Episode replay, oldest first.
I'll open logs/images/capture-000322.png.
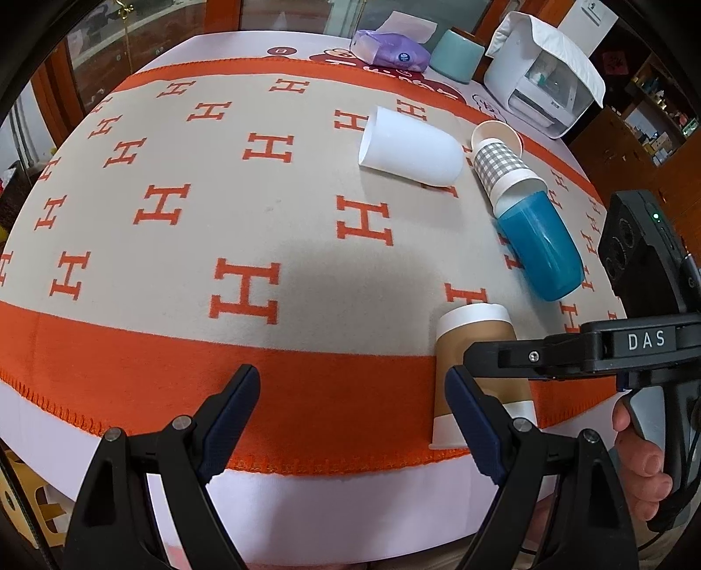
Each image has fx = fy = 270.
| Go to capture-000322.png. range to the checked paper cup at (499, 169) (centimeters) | 22.9 |
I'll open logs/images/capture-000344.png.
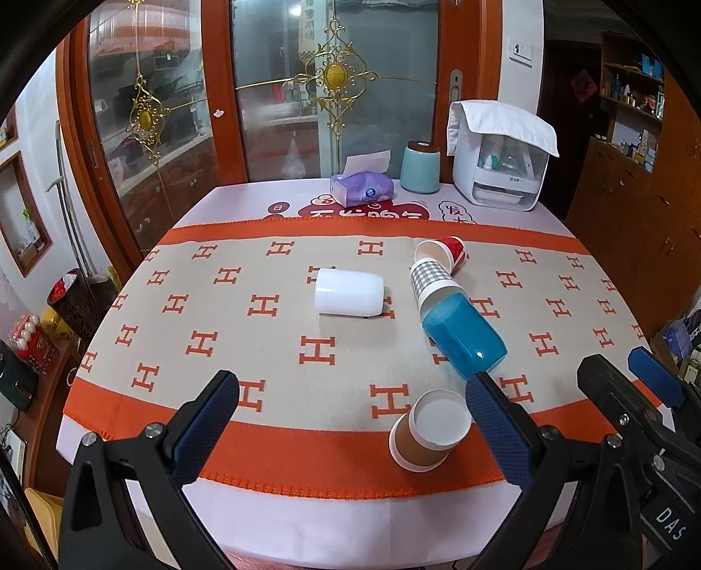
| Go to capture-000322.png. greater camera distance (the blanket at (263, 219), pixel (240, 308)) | blanket at (263, 219) |
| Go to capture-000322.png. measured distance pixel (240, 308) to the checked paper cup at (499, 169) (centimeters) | 27.7 |
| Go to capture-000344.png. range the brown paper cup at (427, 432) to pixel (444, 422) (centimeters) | 1.7 |
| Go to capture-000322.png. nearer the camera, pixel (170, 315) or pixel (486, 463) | pixel (486, 463) |
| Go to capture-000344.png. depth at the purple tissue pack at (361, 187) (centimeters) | 60.8 |
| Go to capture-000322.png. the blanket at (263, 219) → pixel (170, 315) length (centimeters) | 9.8 |
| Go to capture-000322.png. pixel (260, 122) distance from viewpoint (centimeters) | 23.3 |
